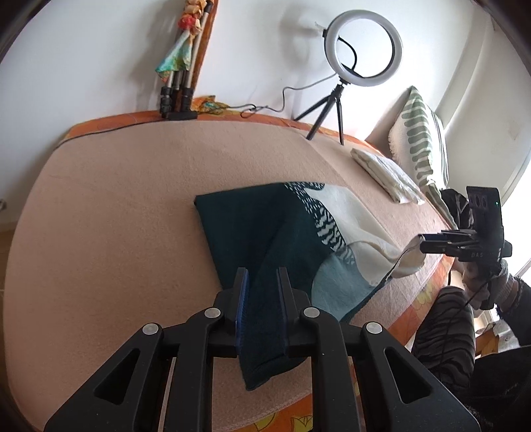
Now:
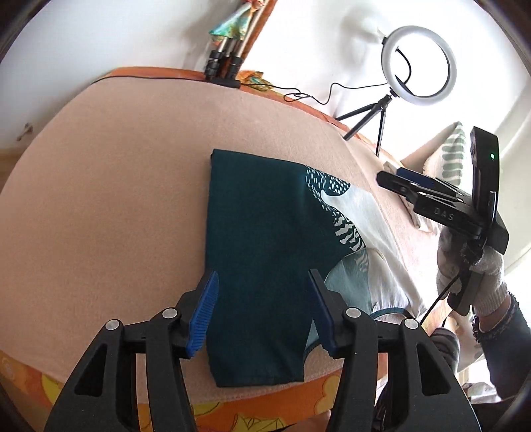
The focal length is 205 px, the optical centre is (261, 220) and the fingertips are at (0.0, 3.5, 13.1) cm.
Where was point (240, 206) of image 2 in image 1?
[236, 245]
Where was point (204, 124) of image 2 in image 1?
[177, 169]
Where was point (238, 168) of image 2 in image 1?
[223, 207]
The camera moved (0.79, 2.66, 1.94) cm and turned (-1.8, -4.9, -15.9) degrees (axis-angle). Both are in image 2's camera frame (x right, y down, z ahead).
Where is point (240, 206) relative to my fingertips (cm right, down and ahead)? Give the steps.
Same point in image 1: (236, 245)
Lens distortion: small
With the camera's turn undone = (236, 245) rotated by (1.8, 4.9, 15.9) degrees = (249, 233)
Shift in y = 233 - 206 = 27 px
Pixels from centre = 233 - 220 = 13 px
Depth = (focal length · move down - pixels from centre · move ahead) / shift = (205 · 2.66 - 13 · 1.94) / 27 = (545.3 - 25.22) / 27 = 520.08 / 27 = 19.3 cm
Right of the camera = (x - centre x) · depth / focal length = (240 - 261) · 19.3 / 205 = -2.0 cm
Down from the camera = (y - centre y) · depth / focal length = (206 - 220) · 19.3 / 205 = -1.3 cm
From the fingertips = (right, down, depth) - fingertips = (-2.0, -1.3, 19.3) - (0.0, 3.5, 13.1) = (-2.0, -4.8, 6.2) cm
Is that point where the fingertips would close? no
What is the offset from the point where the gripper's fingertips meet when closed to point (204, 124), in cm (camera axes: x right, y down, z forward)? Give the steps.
Same point in image 1: (177, 169)
Lens distortion: too large to triangulate
Depth ≈ 26.7 cm
Right of the camera ≈ -8.2 cm
Down from the camera ≈ -13.9 cm
From the fingertips = (right, down, depth) - fingertips = (-8.2, -13.9, 26.7) - (0.0, 3.5, 13.1) = (-8.2, -17.4, 13.6) cm
Is that point where the fingertips would close? no
